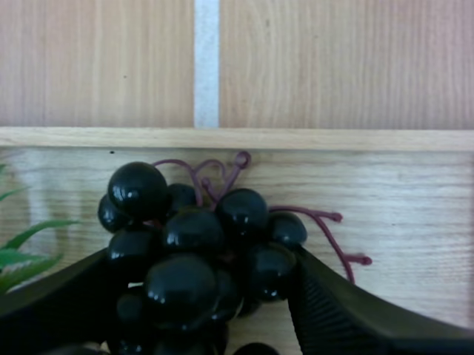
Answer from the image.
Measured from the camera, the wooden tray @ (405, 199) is 122 millimetres away.
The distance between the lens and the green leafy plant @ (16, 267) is 119 millimetres.
